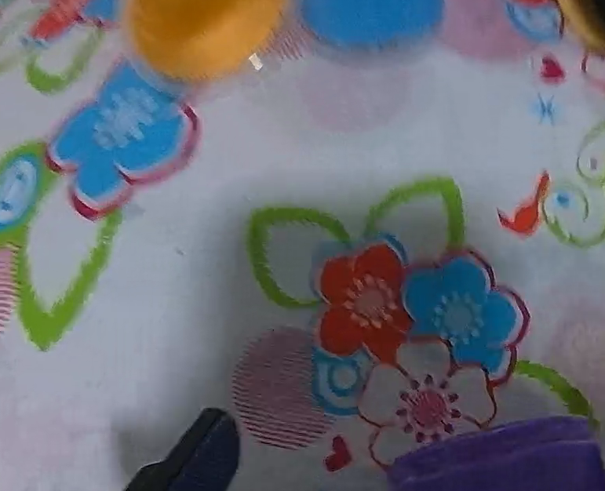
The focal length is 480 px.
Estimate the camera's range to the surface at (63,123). That's 22.0cm.
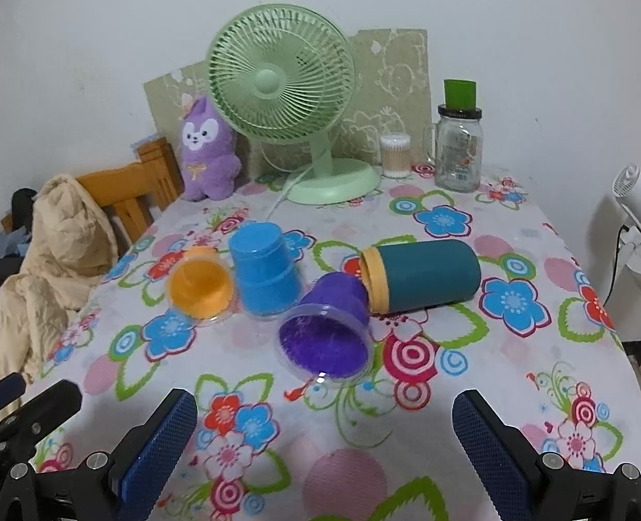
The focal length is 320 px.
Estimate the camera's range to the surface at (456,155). That's 46.1cm.
